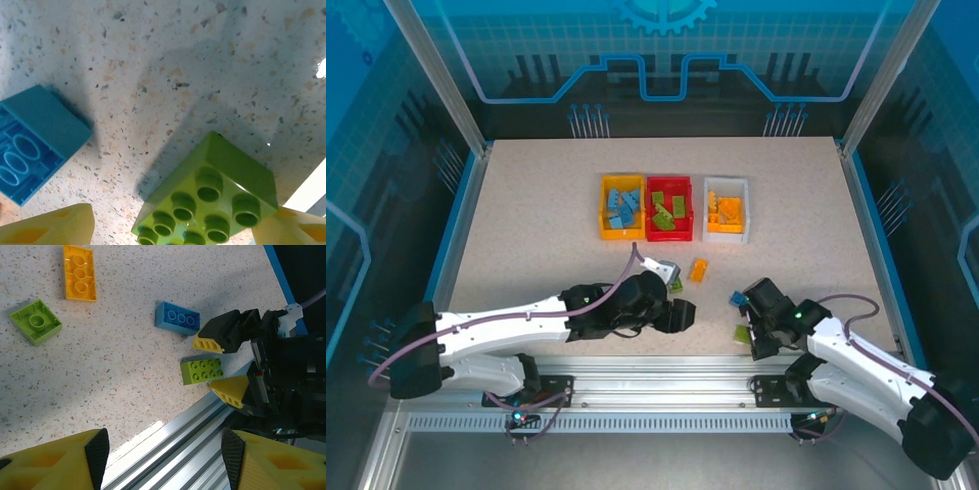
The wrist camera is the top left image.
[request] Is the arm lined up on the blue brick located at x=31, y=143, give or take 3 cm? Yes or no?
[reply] No.
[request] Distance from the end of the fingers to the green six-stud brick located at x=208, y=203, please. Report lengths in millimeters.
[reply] About 21 mm.
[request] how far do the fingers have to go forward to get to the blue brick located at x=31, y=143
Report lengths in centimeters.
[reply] About 1 cm.
